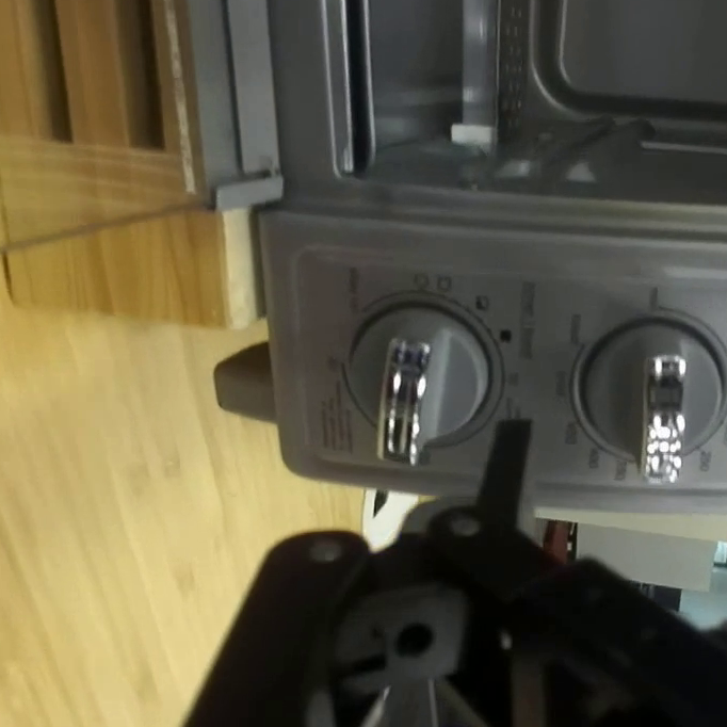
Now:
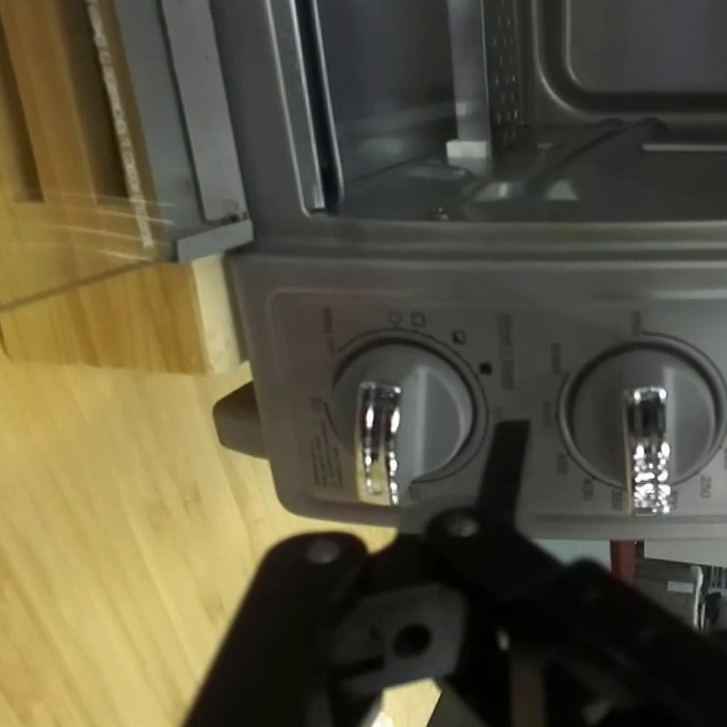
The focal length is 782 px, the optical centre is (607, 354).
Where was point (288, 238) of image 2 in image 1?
[317, 197]
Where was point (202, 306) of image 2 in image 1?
[227, 259]
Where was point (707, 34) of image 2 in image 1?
[696, 47]
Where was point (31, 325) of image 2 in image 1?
[43, 268]
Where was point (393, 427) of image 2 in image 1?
[420, 389]
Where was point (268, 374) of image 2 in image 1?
[285, 332]
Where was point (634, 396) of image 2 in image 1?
[656, 363]
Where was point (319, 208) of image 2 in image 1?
[348, 171]
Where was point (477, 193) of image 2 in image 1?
[497, 169]
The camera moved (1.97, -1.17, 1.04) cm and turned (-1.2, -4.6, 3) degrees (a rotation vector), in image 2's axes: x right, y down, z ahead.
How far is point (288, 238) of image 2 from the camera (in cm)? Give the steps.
In image 1: (317, 197)
Lens distortion: small
Without the rotation = (317, 197) rotated by (1.2, 4.6, -3) degrees = (377, 198)
Parallax in x = 377 - 288 = 89 px
Pixels from centre = 377 - 607 = -230 px
Depth = (focal length * move right - pixels from centre * move ahead) / parallax = (782 * 1.97 - (-230) * 1.04) / 89 = (1540.54 - (-239.2)) / 89 = 1779.74 / 89 = 20.0 cm
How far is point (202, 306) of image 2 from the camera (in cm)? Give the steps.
In image 1: (227, 259)
Lens distortion: small
Without the rotation = (227, 259) rotated by (1.2, 4.6, -3) degrees = (296, 264)
Parallax in x = 296 - 202 = 94 px
Pixels from centre = 296 - 607 = -311 px
Depth = (focal length * move right - pixels from centre * move ahead) / parallax = (782 * 1.97 - (-311) * 1.04) / 94 = (1540.54 - (-323.44)) / 94 = 1863.98 / 94 = 19.8 cm
